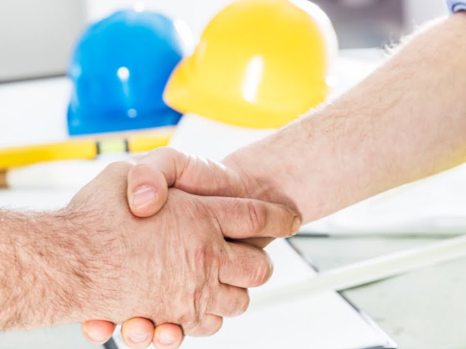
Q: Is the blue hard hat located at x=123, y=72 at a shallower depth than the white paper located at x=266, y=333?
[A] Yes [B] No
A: [B]
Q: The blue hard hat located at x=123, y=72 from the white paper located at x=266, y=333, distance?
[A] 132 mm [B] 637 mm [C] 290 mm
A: [B]
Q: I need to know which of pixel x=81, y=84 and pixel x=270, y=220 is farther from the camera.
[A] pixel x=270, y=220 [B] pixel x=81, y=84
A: [B]
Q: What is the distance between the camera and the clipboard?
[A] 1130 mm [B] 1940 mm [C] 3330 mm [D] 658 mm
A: [A]
